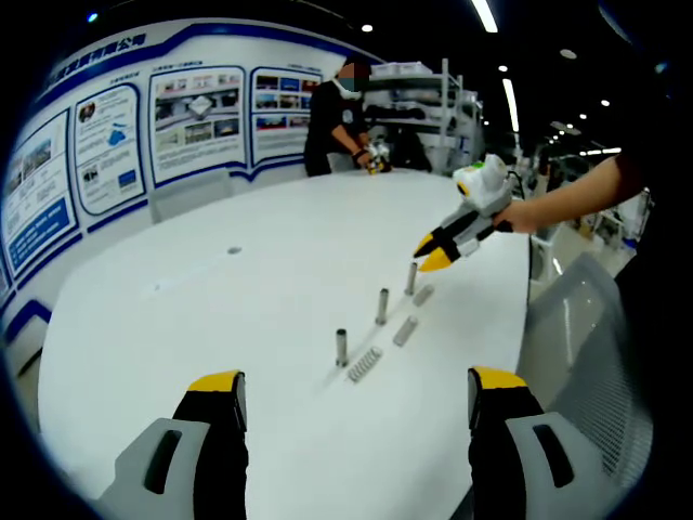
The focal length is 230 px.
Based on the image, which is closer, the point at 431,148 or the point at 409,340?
the point at 409,340

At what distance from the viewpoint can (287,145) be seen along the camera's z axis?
2.242 meters

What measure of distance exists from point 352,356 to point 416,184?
1.149 m

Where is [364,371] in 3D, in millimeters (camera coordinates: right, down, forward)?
(14, 127, 256)

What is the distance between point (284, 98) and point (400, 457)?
9.089 ft

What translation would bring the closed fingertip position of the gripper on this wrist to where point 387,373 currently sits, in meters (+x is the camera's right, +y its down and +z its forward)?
(0.038, 0.071, 0.138)

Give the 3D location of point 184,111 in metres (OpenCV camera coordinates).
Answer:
(-1.445, -1.329, 1.228)

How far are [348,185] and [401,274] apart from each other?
80.3cm

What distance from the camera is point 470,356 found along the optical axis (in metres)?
0.267

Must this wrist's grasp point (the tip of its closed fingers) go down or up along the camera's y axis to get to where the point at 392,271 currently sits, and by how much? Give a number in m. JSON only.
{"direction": "up", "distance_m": 0.047}

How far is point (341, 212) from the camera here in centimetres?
73.1

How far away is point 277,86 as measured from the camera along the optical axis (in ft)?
5.848

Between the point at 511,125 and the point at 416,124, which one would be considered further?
the point at 511,125

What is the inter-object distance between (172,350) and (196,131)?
2080mm

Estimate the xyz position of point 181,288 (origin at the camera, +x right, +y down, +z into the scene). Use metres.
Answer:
(-0.347, 0.047, 0.370)

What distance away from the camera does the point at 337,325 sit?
12.67 inches

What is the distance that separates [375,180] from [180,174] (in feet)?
5.544

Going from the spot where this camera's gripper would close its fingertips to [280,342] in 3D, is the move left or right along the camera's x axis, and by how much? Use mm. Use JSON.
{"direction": "left", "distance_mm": 100}

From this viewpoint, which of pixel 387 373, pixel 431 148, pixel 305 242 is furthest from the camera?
pixel 431 148

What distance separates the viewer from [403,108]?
2.039 meters

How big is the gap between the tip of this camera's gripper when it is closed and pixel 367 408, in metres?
0.138

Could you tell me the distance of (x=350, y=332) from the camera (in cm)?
31.2

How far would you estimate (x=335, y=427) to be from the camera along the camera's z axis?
0.194 meters

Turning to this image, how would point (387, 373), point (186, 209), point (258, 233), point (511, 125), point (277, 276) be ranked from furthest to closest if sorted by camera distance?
point (511, 125)
point (186, 209)
point (258, 233)
point (277, 276)
point (387, 373)

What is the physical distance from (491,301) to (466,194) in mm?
206

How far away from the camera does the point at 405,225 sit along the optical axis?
650mm
